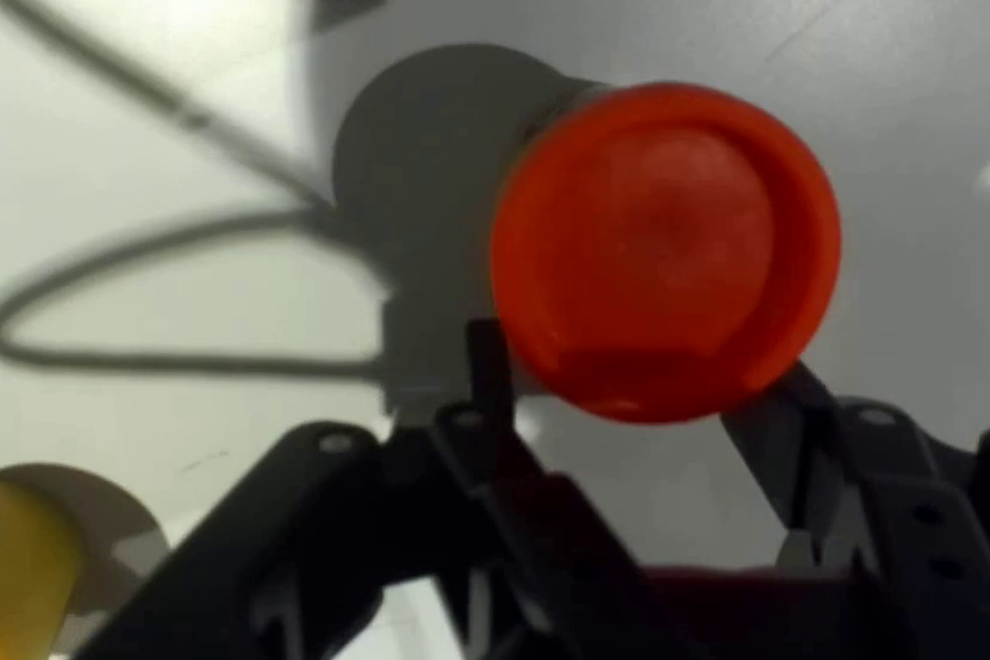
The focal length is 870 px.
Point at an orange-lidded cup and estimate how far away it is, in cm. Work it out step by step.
Position in the image: (667, 213)
Edge pixels: (490, 253), (839, 253)
Size in pixels = 839 - 490 = 349 px
Physical size ≈ 5.5 cm
Distance from the camera = focal length * physical size / size in pixels = 870 * 5.5 / 349 = 13.7 cm
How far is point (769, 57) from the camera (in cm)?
17.2
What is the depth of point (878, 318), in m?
0.192
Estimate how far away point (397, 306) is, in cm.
18.5
